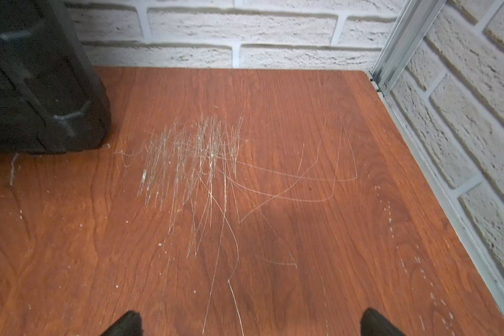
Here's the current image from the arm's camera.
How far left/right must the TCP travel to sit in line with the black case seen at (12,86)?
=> About 189 mm left.
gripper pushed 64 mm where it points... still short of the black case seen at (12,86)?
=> Yes.
